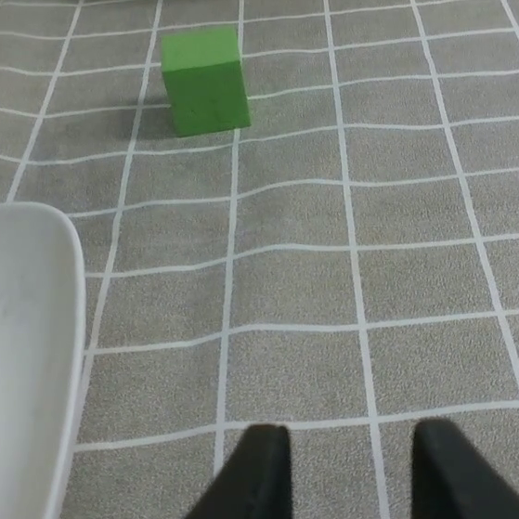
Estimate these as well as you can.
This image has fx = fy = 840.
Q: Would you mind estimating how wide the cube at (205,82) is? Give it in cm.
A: approximately 3.6 centimetres
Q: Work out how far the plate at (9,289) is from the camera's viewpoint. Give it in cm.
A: approximately 30.8 centimetres
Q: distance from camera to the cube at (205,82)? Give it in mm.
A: approximately 380 millimetres
